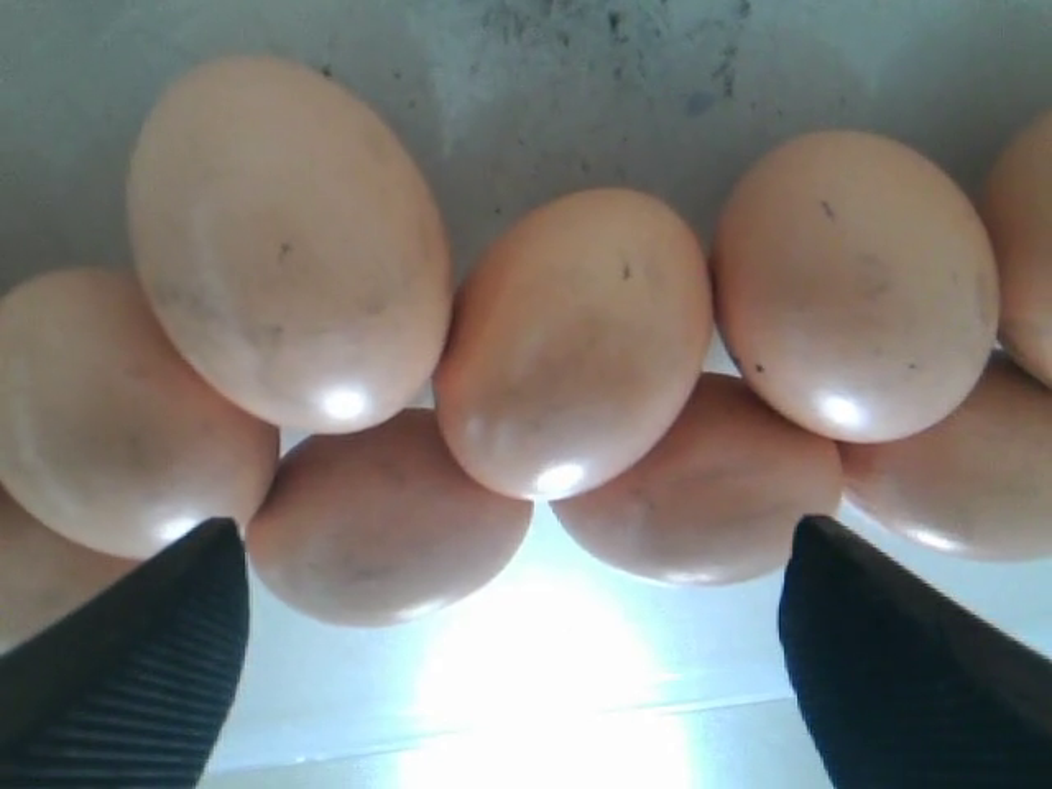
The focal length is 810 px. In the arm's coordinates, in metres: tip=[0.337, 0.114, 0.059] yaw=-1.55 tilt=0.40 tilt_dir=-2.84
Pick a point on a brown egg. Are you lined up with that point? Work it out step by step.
Brown egg: at (286, 222)
Spot straight below the gripper: (508, 484)
Gap right in the picture ≈ -0.028 m
Gap up in the picture ≈ 0.049 m
Picture right, in the arm's axes = (cos(yaw), sin(yaw)) = (cos(-1.55), sin(-1.55)) = (0.021, -1.000)
Picture up, in the arm's axes = (-sin(yaw), cos(yaw)) = (1.000, 0.021)
Move = gap right × picture right + gap up × picture up = -0.028 × (0.021, -1.000) + 0.049 × (1.000, 0.021) = (0.048, 0.029) m
Goal = tip + move = (0.337, 0.114) + (0.048, 0.029) = (0.385, 0.143) m
Distance to move = √(0.048² + 0.029²) = 0.056 m
Lined up (within 0.02 m)? 0.056 ≥ 0.02, so no
